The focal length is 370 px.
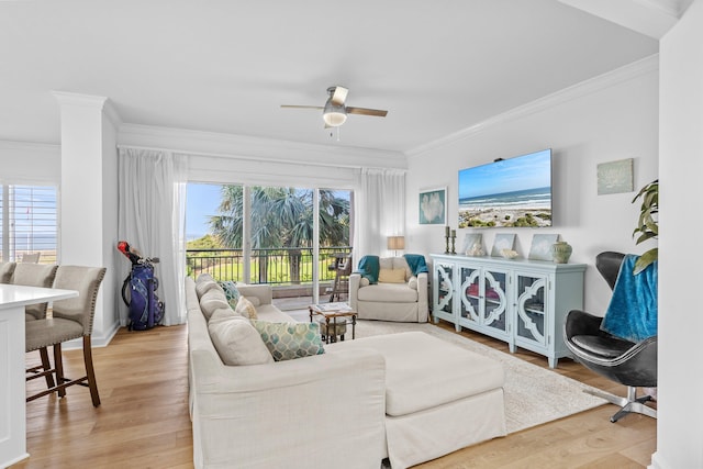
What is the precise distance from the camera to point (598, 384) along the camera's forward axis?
291 cm

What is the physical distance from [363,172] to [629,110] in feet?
11.9

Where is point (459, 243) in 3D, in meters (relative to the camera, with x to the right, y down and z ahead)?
(1.49, 0.12, 5.04)

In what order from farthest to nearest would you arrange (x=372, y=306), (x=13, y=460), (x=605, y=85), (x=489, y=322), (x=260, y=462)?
(x=372, y=306), (x=489, y=322), (x=605, y=85), (x=13, y=460), (x=260, y=462)

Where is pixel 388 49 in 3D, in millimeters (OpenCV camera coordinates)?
(279, -1401, 2775)

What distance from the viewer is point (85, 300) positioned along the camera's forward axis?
2.54 metres

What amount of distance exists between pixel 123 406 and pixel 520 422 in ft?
8.72

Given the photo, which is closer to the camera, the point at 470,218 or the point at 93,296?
the point at 93,296

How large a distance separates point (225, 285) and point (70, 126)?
7.76ft

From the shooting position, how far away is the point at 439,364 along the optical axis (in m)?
2.15

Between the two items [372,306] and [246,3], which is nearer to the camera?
[246,3]

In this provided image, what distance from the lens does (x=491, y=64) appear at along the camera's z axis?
299 cm

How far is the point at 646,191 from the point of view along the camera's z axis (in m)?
2.64

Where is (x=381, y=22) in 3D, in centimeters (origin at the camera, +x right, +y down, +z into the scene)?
(20, -140, 241)

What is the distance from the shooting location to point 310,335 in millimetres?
1833

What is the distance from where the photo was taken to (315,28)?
2.49 meters

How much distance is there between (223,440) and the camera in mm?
1528

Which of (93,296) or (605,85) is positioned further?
(605,85)

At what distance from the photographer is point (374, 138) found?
5.40 metres

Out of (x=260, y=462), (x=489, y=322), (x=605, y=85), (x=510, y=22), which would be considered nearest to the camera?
(x=260, y=462)

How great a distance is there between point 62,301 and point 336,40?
2.73 metres

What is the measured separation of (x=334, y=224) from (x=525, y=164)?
3.11m

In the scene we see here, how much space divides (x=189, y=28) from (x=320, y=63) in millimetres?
986
